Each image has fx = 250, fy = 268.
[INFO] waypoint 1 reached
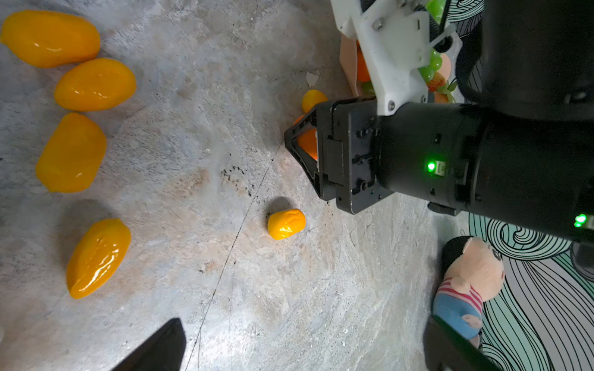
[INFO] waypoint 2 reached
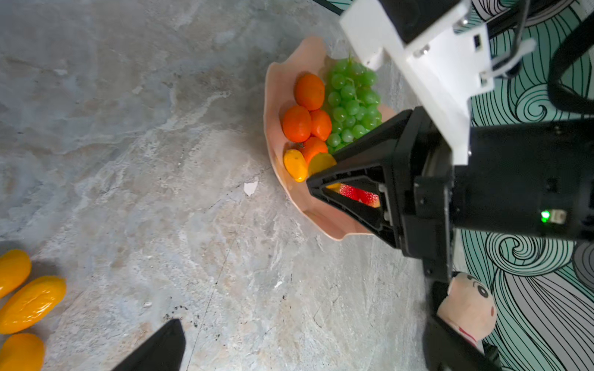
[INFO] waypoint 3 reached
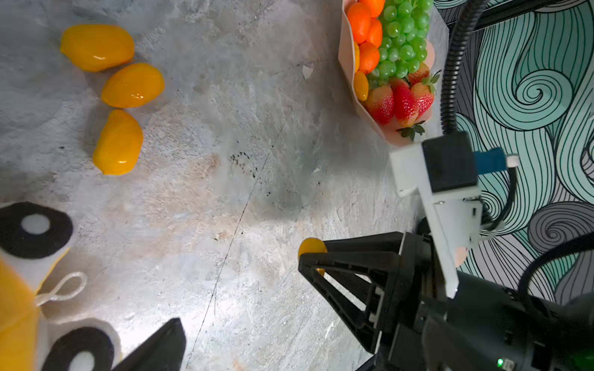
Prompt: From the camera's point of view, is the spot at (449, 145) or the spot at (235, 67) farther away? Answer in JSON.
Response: {"estimate": "spot at (235, 67)"}

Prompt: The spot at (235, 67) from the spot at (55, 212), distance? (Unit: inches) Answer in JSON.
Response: {"estimate_in": 6.7}

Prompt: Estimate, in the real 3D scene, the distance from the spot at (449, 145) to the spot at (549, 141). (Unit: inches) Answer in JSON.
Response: {"estimate_in": 27.3}

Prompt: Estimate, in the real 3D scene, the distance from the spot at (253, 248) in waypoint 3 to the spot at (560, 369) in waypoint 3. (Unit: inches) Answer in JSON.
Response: {"estimate_in": 8.9}

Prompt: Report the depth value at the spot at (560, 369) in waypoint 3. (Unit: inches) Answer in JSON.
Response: {"estimate_in": 5.1}

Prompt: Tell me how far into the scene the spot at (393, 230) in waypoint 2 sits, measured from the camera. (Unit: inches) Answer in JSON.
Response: {"estimate_in": 6.3}

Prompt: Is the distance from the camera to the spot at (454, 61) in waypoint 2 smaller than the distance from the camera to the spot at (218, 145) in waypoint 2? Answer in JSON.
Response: {"estimate": true}

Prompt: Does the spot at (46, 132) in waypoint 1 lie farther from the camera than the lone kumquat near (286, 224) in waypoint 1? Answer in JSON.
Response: {"estimate": false}

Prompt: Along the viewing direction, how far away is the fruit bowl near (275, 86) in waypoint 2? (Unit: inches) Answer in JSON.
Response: {"estimate_in": 11.4}

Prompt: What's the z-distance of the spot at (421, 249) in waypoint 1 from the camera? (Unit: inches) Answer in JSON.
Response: {"estimate_in": 17.0}

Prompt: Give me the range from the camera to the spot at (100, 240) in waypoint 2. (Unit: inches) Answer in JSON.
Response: {"estimate_in": 8.4}

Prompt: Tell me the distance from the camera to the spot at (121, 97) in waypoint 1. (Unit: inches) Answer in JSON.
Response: {"estimate_in": 5.8}

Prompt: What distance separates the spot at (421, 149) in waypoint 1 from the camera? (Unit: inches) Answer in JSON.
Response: {"estimate_in": 5.4}

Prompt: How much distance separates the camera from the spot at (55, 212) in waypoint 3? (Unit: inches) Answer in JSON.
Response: {"estimate_in": 5.2}

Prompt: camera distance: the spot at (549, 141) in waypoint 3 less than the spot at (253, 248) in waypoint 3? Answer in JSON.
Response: {"estimate": false}

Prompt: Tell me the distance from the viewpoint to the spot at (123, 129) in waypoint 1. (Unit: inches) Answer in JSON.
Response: {"estimate_in": 6.3}

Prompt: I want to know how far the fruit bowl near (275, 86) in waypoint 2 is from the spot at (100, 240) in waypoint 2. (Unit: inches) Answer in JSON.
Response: {"estimate_in": 8.5}

